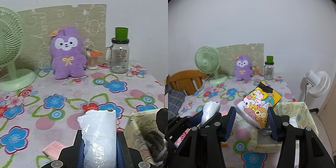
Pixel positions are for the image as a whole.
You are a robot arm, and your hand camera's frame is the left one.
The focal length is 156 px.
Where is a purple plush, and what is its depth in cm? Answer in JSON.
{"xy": [68, 54], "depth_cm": 57.4}
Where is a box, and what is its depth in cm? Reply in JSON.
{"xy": [156, 143], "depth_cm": 26.5}
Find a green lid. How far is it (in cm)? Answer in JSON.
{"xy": [121, 34], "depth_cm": 55.7}
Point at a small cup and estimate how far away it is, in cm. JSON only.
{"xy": [93, 59], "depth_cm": 64.7}
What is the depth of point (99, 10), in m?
0.614
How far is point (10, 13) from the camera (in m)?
0.372
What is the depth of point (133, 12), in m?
0.643
